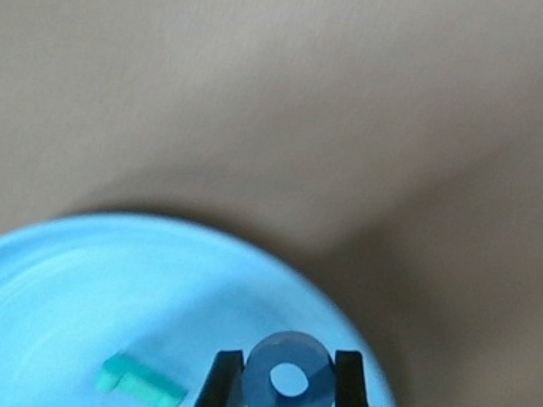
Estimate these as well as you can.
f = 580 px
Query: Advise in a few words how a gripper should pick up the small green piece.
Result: Pinch it gently across its narrow sides.
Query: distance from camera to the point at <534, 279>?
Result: 0.217 meters
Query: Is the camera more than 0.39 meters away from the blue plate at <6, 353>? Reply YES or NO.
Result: NO
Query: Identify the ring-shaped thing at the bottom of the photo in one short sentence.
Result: It is a dark blue ring with a round hole, held between two black gripper fingers.
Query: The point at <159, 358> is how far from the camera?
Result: 0.232 meters
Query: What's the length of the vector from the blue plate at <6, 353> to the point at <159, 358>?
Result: 0.059 meters
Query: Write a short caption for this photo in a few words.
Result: Gripper holding a ring over a blue plate
